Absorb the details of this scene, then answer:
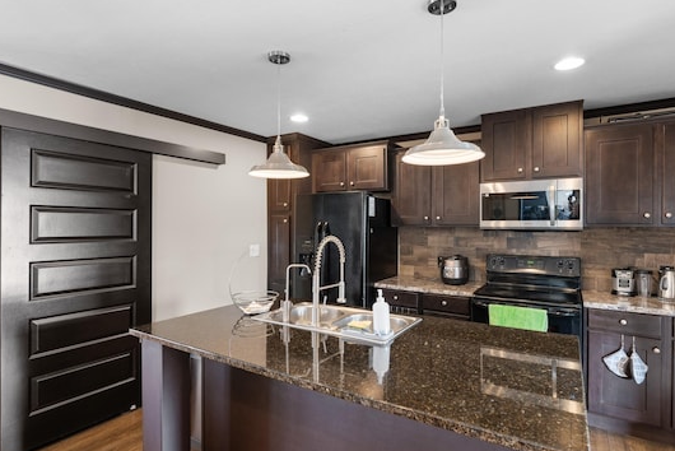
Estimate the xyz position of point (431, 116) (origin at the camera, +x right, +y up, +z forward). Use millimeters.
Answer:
(806, 932, 3258)

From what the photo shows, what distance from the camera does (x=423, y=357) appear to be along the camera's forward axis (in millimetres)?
1499

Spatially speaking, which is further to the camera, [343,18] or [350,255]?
[350,255]

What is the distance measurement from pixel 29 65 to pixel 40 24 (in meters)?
0.63

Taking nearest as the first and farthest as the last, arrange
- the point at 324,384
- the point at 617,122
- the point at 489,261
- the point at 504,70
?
the point at 324,384 → the point at 504,70 → the point at 617,122 → the point at 489,261

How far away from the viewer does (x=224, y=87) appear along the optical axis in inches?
105

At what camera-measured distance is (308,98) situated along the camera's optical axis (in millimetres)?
2838

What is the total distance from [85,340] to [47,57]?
1.84 meters

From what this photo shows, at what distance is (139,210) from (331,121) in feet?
5.70

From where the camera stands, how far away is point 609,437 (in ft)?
8.31

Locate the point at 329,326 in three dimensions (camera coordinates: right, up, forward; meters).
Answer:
(-0.04, -0.51, 1.93)

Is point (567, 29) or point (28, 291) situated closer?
point (567, 29)

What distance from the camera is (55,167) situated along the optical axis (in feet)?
8.55

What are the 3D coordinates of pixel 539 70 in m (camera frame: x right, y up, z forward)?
(1.22, 0.94, 2.27)

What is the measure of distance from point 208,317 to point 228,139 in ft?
7.14

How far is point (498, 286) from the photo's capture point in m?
3.29

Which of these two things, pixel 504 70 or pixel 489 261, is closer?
pixel 504 70

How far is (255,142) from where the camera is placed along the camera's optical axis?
4074 mm

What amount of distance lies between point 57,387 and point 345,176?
2.80 m

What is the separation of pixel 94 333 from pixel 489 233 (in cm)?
331

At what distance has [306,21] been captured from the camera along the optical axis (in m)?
1.78

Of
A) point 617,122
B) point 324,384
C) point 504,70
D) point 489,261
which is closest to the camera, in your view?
point 324,384

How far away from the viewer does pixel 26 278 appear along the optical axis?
98.1 inches
